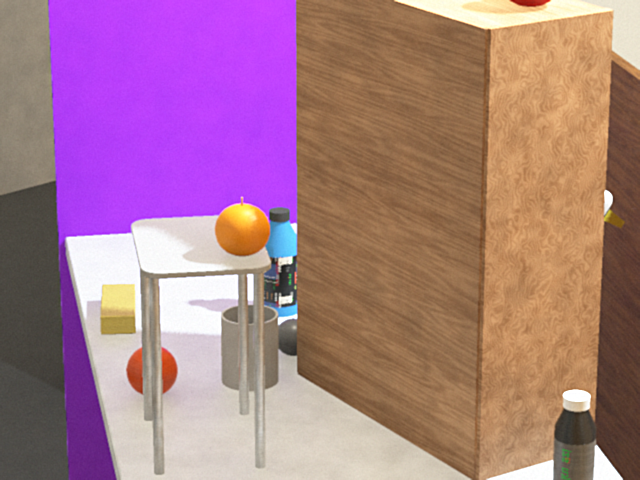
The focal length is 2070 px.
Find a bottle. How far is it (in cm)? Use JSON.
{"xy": [281, 264], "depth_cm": 292.8}
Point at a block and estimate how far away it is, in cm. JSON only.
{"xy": [118, 309], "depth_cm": 290.5}
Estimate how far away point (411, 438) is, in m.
2.542
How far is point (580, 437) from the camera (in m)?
2.355
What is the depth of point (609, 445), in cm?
335.6
